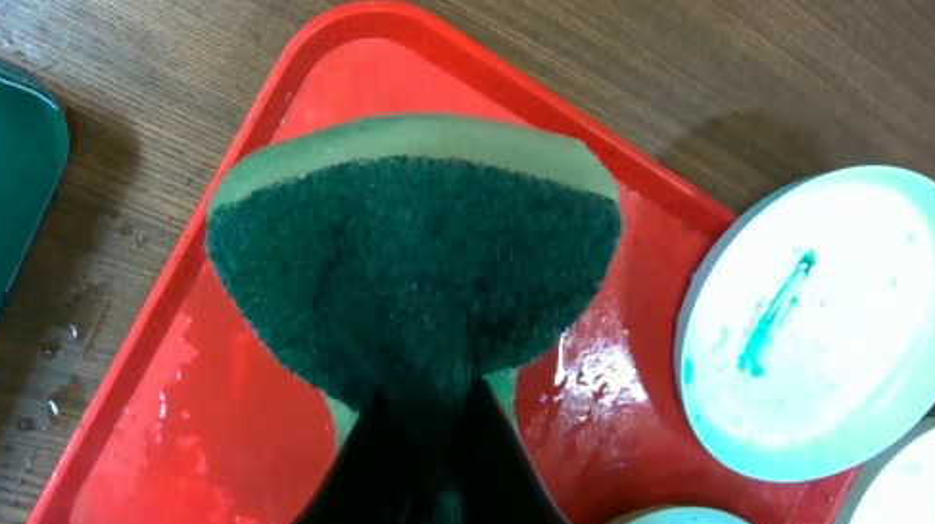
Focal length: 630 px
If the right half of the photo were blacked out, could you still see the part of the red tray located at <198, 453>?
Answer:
yes
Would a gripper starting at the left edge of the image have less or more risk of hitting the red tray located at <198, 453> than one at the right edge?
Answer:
more
